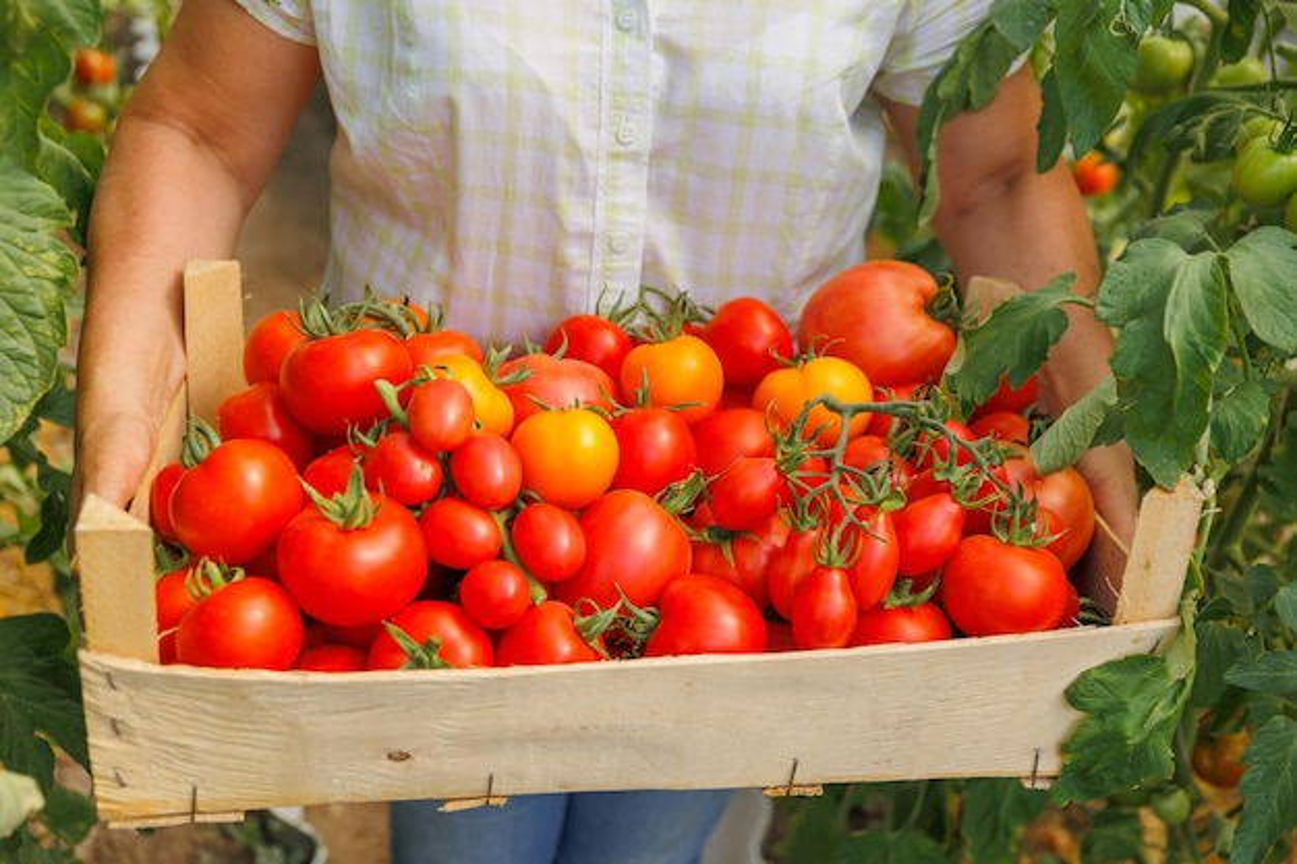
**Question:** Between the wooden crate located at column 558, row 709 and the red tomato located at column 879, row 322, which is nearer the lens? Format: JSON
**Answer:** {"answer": "wooden crate"}

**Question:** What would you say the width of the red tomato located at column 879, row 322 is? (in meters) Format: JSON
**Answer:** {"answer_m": 0.085}

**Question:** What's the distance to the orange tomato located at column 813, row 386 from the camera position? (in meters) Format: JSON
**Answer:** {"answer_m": 1.212}

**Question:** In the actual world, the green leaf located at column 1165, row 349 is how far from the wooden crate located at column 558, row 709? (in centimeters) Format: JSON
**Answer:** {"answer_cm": 33.0}

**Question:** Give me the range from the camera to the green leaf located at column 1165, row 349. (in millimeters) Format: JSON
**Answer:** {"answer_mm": 1068}

